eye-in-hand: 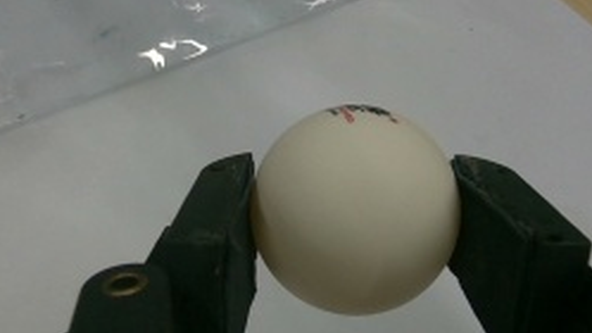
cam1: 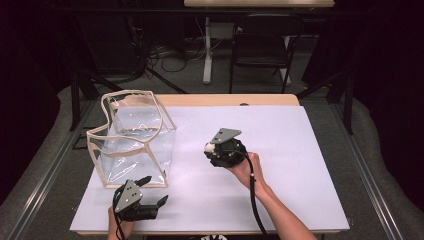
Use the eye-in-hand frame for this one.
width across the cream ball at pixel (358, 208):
0.033 metres.
